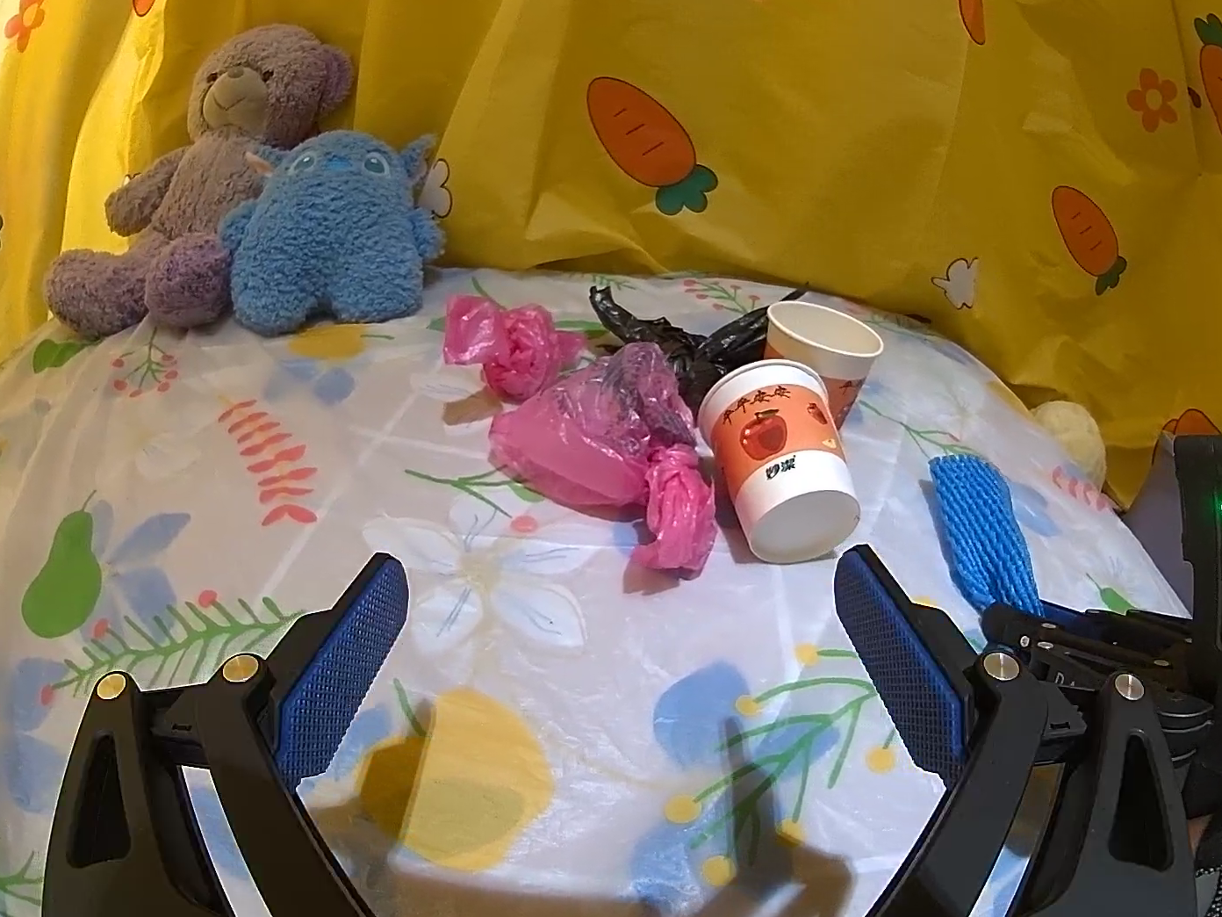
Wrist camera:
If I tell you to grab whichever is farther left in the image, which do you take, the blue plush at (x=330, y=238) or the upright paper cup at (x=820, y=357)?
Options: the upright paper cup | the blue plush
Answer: the blue plush
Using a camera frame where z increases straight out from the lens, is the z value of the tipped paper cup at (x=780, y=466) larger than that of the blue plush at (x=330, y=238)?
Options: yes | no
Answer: no
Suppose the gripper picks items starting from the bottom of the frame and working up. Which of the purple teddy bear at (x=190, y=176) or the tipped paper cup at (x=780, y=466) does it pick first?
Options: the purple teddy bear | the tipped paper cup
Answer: the tipped paper cup
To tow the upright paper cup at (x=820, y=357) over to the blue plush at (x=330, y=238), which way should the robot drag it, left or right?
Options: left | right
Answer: left
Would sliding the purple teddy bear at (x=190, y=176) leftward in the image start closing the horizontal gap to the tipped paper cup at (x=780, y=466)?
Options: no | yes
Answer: no
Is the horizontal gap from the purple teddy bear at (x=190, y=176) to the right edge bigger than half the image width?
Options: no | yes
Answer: yes
